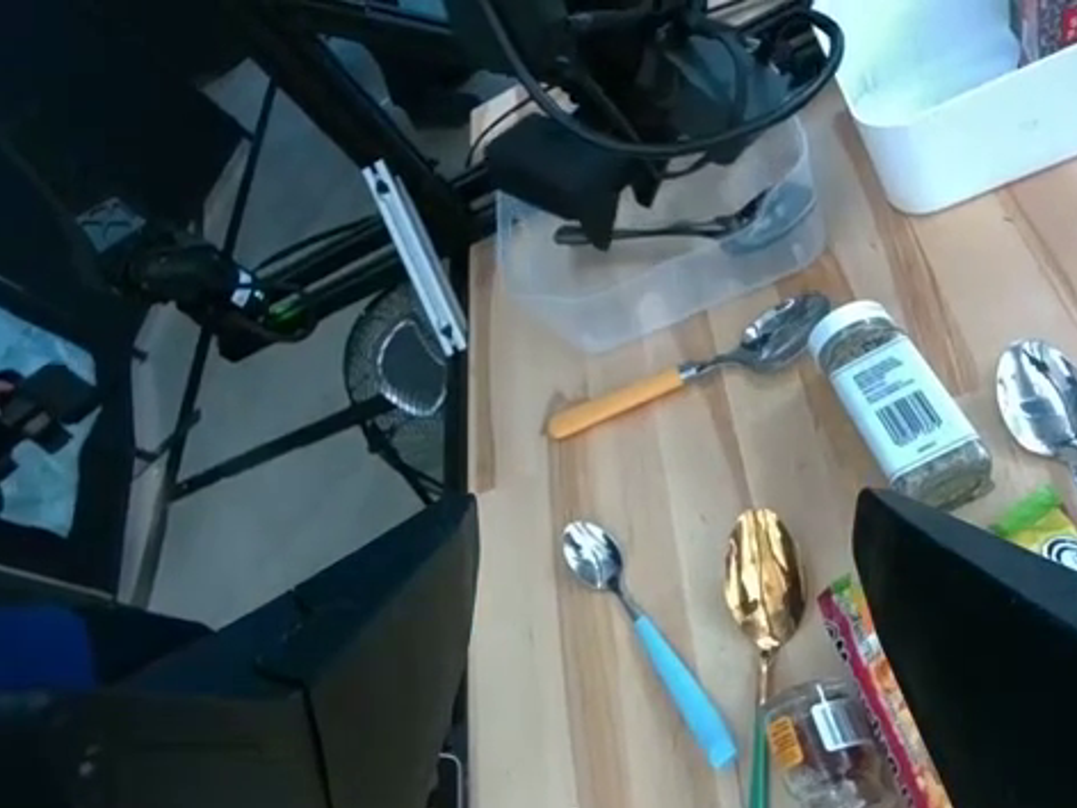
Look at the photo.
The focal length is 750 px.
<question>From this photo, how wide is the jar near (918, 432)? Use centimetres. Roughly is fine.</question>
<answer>I'd put it at 4 cm.</answer>
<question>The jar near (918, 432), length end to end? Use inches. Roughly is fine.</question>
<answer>4 in.</answer>
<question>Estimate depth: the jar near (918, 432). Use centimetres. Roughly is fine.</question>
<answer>I'd estimate 33 cm.</answer>
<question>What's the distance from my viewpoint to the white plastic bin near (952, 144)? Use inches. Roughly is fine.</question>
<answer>Maybe 15 in.</answer>
